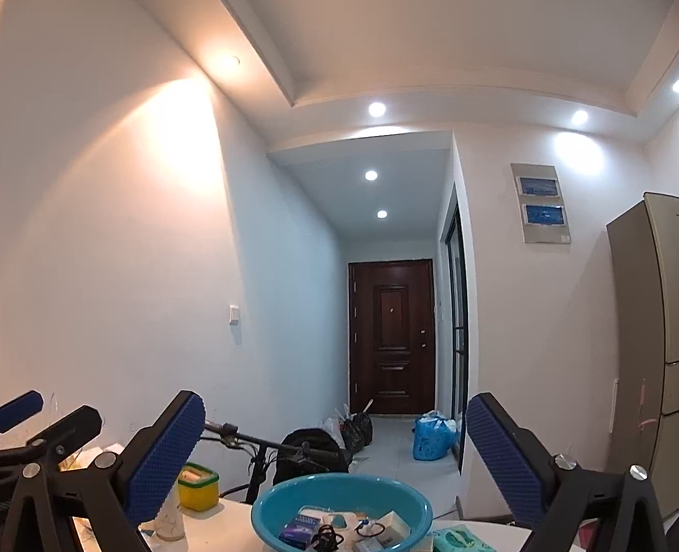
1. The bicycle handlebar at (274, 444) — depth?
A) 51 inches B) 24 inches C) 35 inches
C) 35 inches
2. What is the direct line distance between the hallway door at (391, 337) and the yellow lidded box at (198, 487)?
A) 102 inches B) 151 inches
B) 151 inches
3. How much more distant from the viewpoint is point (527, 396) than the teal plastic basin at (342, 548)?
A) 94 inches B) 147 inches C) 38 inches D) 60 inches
C) 38 inches
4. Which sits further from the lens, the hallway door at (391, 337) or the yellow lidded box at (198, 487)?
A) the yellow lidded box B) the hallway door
B) the hallway door
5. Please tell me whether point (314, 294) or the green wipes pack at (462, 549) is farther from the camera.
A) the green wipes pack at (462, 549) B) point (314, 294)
B) point (314, 294)
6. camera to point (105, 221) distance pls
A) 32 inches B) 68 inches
A) 32 inches
